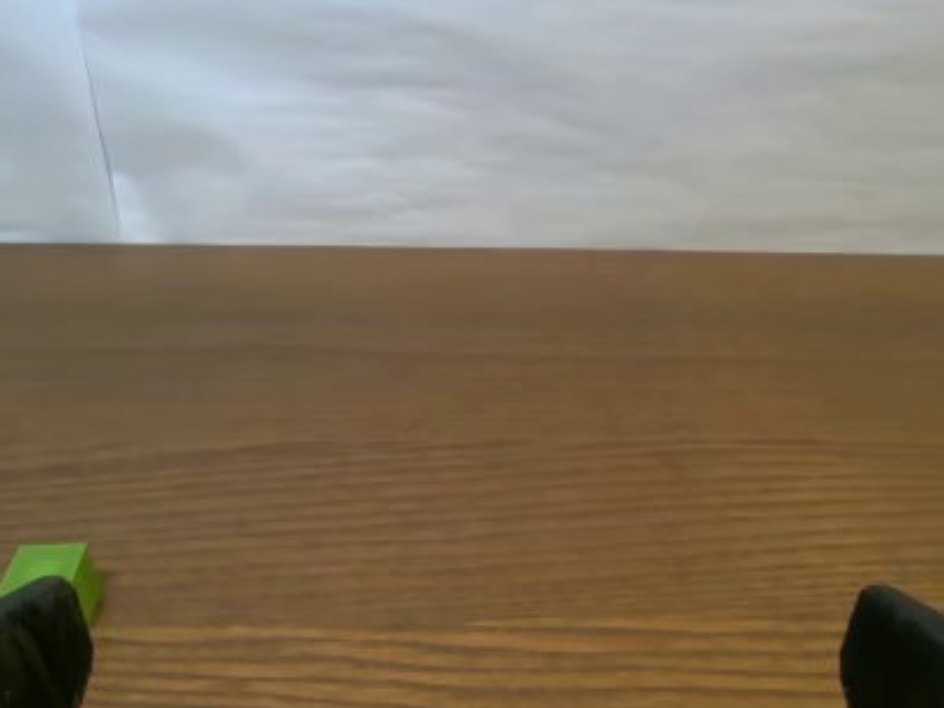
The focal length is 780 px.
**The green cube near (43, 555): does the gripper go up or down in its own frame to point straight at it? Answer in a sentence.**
To aim directly at the green cube near (43, 555), the end effector must shift, in its own frame, down.

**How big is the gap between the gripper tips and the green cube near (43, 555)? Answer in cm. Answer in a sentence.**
Right now, the green cube near (43, 555) is 26.9 centimeters from the gripper tips.

